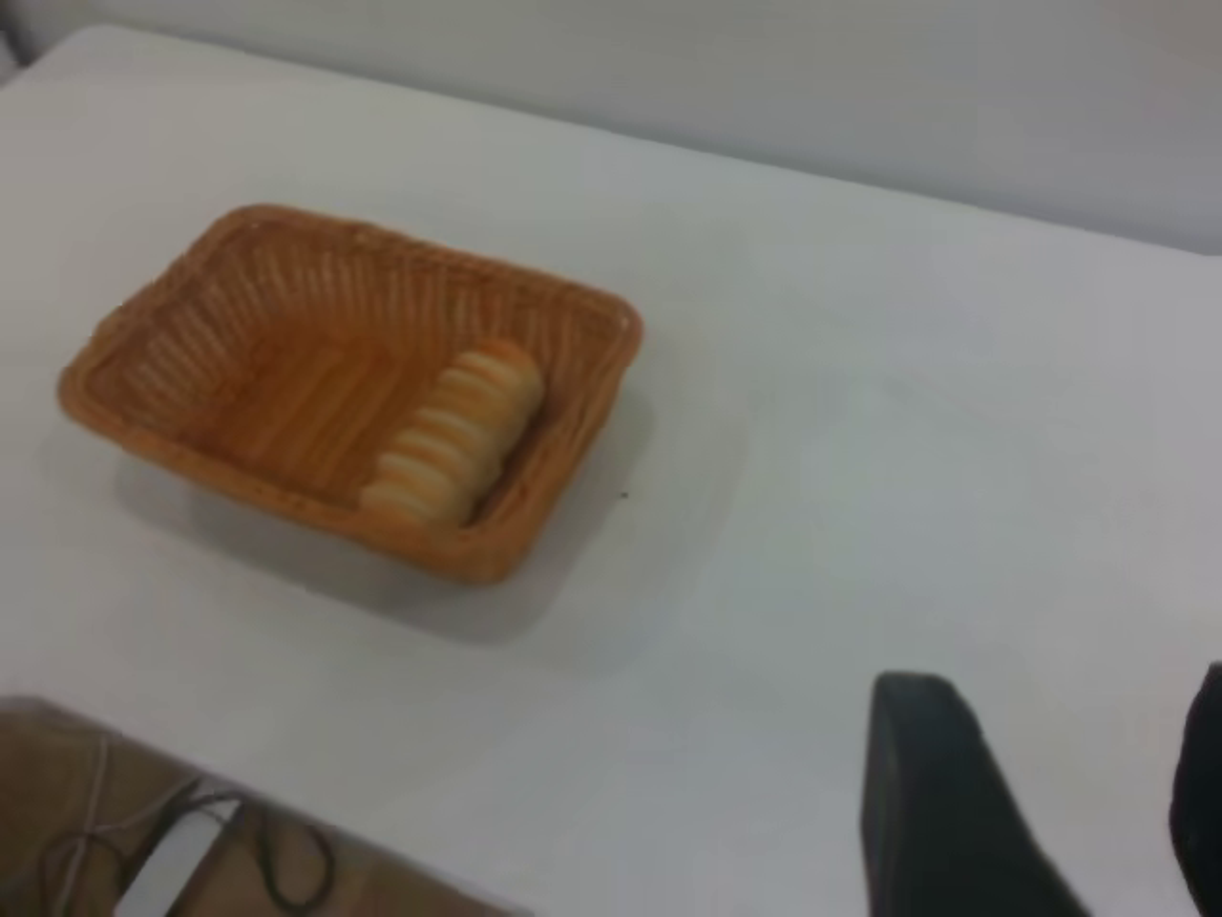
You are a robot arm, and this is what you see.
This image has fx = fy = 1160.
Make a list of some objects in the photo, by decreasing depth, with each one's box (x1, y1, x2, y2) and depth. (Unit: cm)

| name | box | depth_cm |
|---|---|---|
| white power strip | [113, 781, 241, 917] | 140.0 |
| brown wicker basket | [59, 206, 642, 583] | 77.2 |
| bread loaf | [359, 340, 544, 525] | 64.3 |

